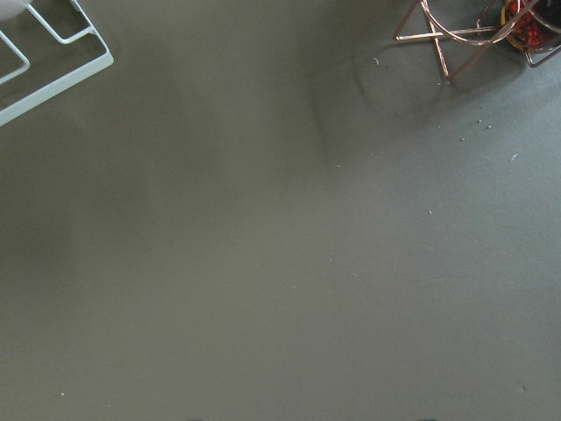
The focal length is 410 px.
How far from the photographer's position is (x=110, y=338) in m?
0.304

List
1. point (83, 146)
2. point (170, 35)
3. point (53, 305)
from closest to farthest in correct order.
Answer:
point (53, 305)
point (83, 146)
point (170, 35)

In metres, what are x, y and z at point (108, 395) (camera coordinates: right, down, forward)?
(-0.126, 0.133, 0.297)

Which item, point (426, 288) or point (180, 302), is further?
point (426, 288)

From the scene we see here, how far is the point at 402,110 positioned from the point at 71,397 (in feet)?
1.153

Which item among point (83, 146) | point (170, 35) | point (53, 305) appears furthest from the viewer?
point (170, 35)

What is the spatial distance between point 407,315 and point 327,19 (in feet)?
0.883

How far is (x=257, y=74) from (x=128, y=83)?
0.355 feet

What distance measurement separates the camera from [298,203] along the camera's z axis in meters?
0.336

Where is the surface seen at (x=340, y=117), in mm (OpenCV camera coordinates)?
(52, -84, 356)

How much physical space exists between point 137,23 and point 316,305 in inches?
11.09

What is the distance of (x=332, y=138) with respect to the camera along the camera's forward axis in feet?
1.152

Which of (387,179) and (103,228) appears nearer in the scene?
(103,228)

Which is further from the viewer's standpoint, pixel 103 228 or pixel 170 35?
pixel 170 35

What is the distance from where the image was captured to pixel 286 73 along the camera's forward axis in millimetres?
357

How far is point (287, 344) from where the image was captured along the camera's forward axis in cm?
31.6

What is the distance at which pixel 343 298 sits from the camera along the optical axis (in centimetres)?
32.7

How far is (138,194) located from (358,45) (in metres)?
0.235

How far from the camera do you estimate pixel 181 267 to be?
318mm

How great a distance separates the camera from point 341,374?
0.317 metres

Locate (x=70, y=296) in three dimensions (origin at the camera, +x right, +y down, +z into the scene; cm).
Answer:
(-15.8, 6.2, 30.6)

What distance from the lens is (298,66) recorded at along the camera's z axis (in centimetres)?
36.0

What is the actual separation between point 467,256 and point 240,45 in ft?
0.877
